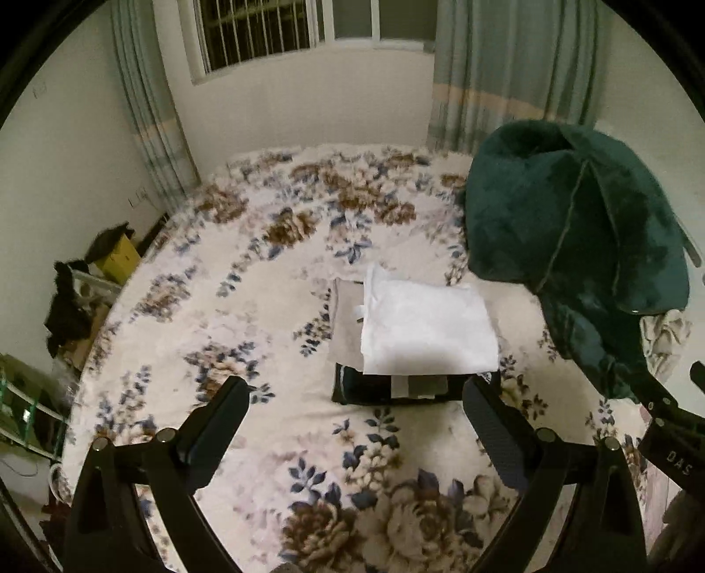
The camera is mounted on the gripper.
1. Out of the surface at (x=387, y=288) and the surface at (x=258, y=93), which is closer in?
Should be the surface at (x=387, y=288).
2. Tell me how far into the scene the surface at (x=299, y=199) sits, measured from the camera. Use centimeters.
About 86.3 centimetres from the camera.
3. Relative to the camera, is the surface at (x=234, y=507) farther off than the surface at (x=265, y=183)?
no
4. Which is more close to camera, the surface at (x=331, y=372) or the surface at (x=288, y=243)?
Pretty sure it's the surface at (x=331, y=372).
